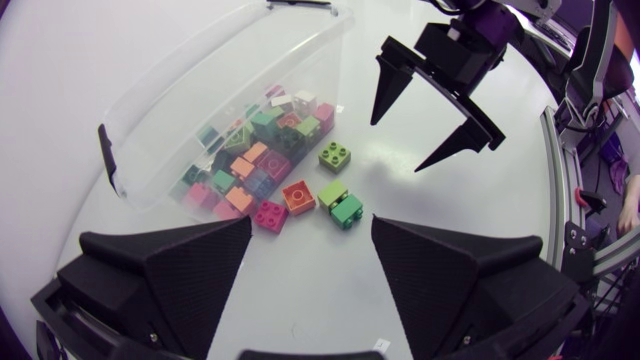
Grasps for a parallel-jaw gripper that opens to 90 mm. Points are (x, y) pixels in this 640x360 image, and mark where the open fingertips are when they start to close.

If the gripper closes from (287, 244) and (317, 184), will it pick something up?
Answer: No

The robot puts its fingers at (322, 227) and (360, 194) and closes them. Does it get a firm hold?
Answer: Yes

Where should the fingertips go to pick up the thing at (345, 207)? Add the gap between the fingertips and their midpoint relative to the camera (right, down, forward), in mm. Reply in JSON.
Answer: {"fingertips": [[323, 223], [357, 195]], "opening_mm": 54, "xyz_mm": [36, 56, 268]}

